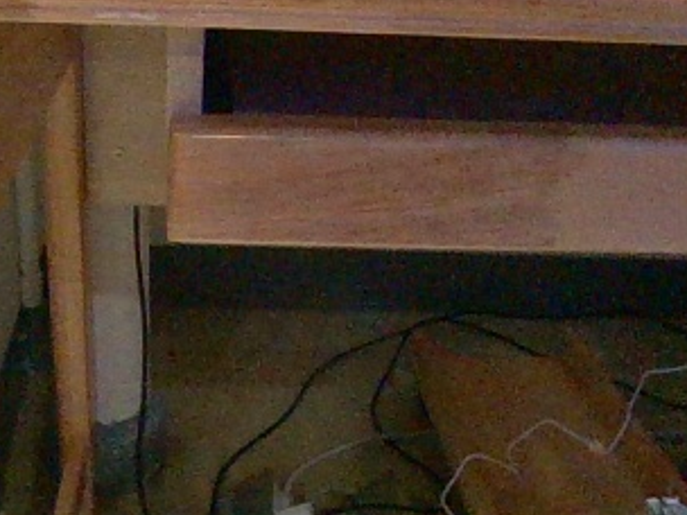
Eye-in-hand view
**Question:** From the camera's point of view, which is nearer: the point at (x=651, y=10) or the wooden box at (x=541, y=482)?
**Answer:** The point at (x=651, y=10).

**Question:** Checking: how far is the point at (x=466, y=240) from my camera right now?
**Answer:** 14.1 in.

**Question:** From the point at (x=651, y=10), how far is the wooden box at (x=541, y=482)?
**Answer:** 33.4 in.

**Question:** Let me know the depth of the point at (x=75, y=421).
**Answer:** 38.0 in.

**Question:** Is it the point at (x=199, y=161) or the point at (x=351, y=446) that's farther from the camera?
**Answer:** The point at (x=351, y=446).

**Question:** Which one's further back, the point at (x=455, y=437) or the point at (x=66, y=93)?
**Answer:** The point at (x=455, y=437).

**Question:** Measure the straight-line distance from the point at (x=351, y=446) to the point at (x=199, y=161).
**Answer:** 35.3 in.

